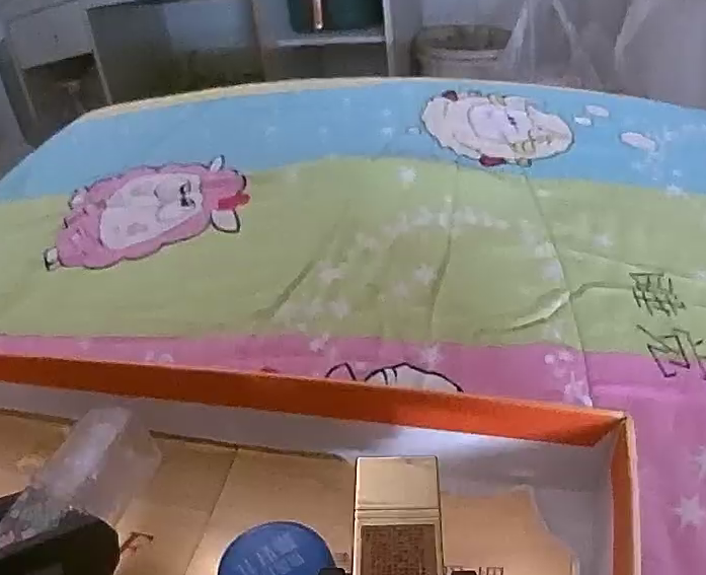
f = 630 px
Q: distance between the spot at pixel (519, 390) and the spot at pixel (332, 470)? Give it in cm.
6.6 centimeters.
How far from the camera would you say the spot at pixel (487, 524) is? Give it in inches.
5.9 inches.
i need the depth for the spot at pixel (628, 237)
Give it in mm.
257 millimeters.
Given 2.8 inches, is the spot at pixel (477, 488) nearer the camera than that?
No.
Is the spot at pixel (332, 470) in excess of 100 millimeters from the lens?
Yes.
